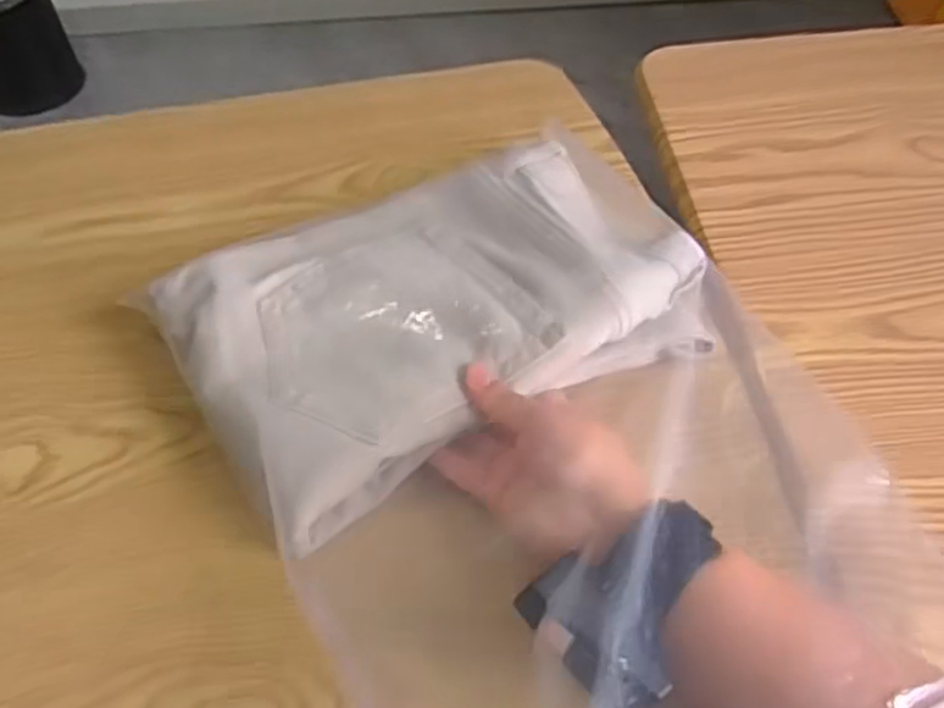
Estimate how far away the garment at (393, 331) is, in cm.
50.8
